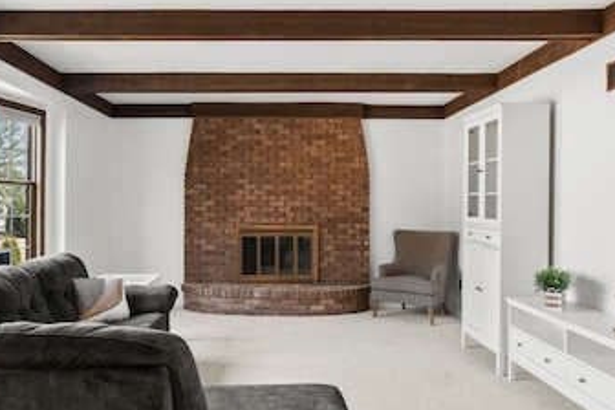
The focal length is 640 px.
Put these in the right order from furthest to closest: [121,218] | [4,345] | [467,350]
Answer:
1. [121,218]
2. [467,350]
3. [4,345]

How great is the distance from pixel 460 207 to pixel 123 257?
407cm

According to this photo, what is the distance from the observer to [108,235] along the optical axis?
744cm

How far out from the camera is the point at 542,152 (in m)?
4.97

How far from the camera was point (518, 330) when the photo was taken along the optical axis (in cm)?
446

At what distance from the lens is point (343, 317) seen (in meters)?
7.11

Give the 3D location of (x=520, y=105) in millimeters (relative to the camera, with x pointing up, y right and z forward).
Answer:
(742, 1592, 4947)

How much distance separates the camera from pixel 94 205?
6933 mm

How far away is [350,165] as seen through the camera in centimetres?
784

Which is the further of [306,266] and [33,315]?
[306,266]

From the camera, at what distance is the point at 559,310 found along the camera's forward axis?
13.5ft

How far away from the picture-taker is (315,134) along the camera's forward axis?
7809 millimetres

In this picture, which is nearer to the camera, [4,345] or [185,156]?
[4,345]

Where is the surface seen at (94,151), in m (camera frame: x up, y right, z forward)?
(0.60, -2.37, 7.01)

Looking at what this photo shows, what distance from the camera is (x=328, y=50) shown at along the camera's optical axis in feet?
17.0

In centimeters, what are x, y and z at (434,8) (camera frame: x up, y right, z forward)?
(126, 81, 424)

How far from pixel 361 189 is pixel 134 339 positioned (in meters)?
6.35

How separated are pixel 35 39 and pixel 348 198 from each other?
4.40 m

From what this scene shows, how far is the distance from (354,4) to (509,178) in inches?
72.1

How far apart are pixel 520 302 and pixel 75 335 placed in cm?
349

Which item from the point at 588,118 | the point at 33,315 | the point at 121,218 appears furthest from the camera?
the point at 121,218

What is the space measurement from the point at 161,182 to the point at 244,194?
3.43 feet
